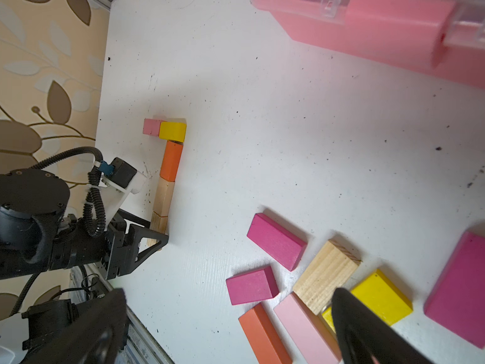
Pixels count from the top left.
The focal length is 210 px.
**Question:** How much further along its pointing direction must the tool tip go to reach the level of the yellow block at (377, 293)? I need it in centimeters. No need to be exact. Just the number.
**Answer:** 5

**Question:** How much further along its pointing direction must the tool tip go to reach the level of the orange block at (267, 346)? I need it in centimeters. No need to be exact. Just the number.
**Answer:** 6

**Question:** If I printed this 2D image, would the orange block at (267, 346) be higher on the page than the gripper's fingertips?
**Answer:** no

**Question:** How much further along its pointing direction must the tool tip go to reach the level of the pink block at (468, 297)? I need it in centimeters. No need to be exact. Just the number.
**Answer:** 3

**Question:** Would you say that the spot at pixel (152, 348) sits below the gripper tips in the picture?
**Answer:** yes

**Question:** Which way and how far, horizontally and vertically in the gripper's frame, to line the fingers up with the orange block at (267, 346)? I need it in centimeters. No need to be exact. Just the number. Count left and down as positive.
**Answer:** -4, 15

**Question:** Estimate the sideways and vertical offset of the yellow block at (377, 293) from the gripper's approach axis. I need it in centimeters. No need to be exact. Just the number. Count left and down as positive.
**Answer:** -12, 6

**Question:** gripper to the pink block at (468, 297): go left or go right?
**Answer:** right

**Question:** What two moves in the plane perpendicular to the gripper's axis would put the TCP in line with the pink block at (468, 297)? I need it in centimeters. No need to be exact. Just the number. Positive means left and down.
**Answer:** -15, 3

